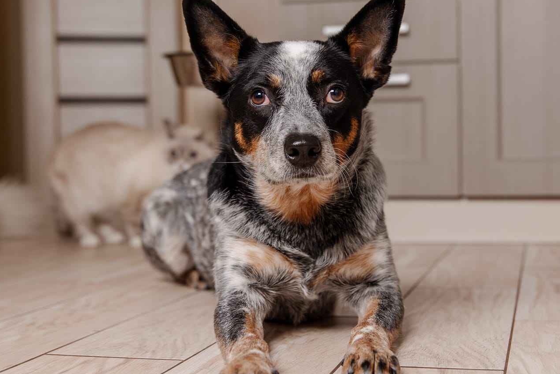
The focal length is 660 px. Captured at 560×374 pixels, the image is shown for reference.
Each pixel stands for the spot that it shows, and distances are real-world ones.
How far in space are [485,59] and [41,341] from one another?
255 cm

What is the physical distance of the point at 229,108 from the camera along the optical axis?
170 cm

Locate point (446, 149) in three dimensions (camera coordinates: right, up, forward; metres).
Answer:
(0.86, 0.19, 3.37)

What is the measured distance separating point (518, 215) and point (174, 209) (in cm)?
196

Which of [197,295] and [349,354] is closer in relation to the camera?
[349,354]

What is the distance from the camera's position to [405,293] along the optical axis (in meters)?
2.15

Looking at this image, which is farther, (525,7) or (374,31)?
(525,7)

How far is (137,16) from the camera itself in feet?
15.1

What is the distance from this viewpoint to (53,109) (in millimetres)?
4651

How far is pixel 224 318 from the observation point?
1.46 meters

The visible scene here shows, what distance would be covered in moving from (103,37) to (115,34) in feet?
0.30

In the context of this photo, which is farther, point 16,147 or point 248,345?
point 16,147

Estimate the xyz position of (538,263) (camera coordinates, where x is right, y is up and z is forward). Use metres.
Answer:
(1.08, -0.32, 2.73)

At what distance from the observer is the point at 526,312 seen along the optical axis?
1818 millimetres

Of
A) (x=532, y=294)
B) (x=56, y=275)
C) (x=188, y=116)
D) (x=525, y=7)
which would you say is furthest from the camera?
(x=188, y=116)

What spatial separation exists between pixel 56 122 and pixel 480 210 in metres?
2.97

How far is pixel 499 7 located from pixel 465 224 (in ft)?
3.68

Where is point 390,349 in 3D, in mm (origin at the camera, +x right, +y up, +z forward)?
(234, -341, 1382)

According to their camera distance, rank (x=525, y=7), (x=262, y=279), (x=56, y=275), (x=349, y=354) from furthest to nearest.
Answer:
(x=525, y=7), (x=56, y=275), (x=262, y=279), (x=349, y=354)

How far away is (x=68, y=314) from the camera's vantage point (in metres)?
1.93

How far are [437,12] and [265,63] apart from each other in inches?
77.5

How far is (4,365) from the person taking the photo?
1422mm

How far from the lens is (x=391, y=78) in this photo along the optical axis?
11.0ft
